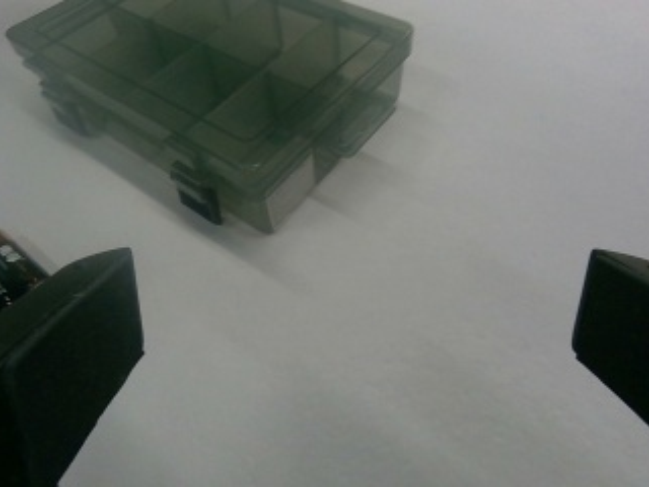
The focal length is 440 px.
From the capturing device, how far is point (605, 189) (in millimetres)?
229

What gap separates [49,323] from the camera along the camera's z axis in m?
0.063

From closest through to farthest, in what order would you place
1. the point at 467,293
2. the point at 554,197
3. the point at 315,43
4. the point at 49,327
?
the point at 49,327
the point at 467,293
the point at 554,197
the point at 315,43

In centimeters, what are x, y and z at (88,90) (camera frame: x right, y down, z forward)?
(-12.7, -8.3, 23.3)

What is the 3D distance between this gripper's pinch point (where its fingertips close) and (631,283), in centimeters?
5.9

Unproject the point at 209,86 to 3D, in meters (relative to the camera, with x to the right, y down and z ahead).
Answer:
(-0.068, -0.094, 0.261)

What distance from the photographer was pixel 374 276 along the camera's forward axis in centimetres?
20.9

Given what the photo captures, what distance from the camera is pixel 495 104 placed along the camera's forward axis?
268 millimetres

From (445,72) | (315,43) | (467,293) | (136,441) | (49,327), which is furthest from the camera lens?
(445,72)

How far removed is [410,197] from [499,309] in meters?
0.072

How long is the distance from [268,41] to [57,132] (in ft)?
0.487

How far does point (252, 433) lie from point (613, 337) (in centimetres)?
13.6

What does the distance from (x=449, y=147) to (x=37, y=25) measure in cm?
26.4

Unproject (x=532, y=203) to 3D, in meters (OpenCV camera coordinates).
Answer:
(0.106, -0.020, 0.227)

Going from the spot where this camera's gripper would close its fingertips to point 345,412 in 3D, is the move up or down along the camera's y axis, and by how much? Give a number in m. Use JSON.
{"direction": "down", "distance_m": 0.062}

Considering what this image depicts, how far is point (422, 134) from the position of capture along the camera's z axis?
0.844 ft

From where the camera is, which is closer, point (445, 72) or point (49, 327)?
point (49, 327)

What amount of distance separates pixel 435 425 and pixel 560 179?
14.6cm

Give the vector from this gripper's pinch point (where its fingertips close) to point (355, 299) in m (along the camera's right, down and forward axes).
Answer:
(0.008, 0.019, 0.091)

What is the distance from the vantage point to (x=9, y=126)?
28.3 centimetres

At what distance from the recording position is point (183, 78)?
0.244 m

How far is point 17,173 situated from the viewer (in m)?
0.260

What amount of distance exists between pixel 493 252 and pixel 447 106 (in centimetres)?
10.4

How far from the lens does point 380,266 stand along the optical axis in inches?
8.34

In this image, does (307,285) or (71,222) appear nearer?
(307,285)

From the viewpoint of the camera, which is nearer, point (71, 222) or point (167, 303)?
point (167, 303)

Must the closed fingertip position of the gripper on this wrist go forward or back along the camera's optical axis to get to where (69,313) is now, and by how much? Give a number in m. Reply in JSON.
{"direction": "back", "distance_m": 0.046}
